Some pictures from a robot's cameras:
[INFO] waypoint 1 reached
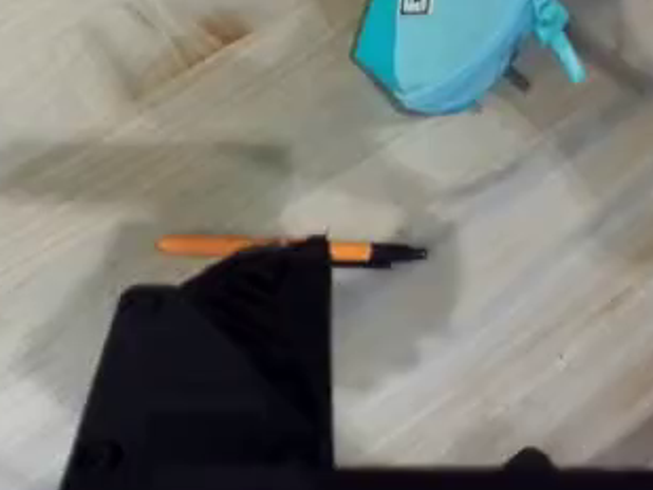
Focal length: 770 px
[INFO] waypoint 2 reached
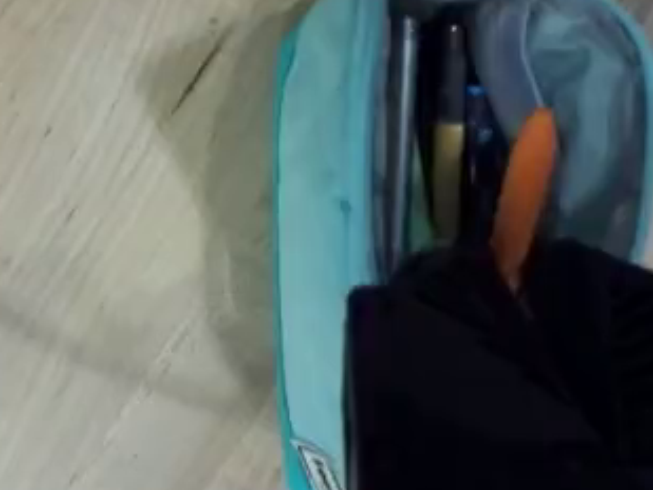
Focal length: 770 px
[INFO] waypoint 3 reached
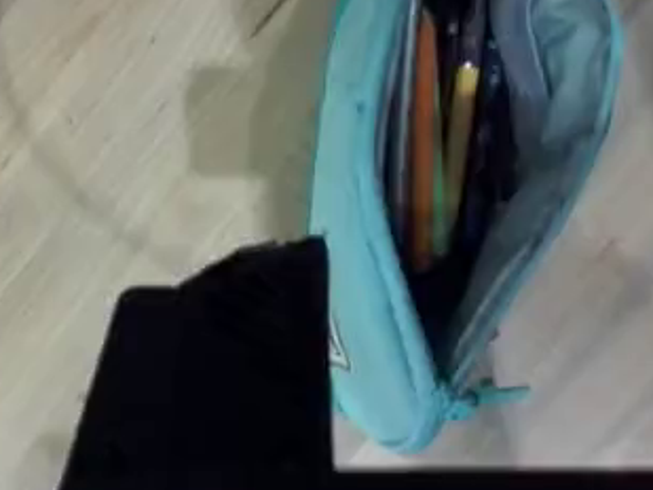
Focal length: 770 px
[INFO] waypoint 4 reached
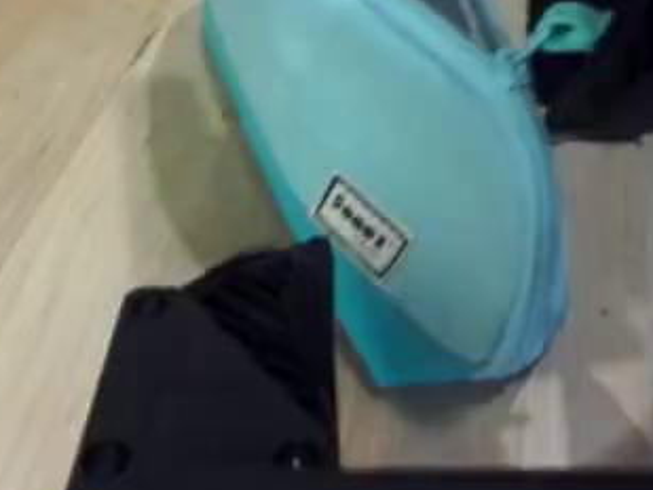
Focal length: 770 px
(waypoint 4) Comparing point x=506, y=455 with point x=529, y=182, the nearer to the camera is point x=529, y=182.
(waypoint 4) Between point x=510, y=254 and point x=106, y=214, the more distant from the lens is point x=106, y=214.
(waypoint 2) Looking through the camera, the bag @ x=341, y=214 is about 8.6 inches away.
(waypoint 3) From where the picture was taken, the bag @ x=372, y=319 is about 12.7 inches away.
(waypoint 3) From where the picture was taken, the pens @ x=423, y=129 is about 13.6 inches away.
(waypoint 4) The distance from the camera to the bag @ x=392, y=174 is 9.2 inches.
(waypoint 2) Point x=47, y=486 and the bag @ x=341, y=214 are 7.2 inches apart.
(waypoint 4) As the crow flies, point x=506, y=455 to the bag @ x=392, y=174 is 3.8 inches.
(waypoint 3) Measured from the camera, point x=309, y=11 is 14.1 inches away.
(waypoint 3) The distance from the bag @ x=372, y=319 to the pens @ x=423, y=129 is 3.5 inches.
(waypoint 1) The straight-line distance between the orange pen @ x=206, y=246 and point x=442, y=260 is 5.4 inches.
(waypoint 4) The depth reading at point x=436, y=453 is 9.7 inches.
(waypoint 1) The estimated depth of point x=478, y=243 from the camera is 17.7 inches.
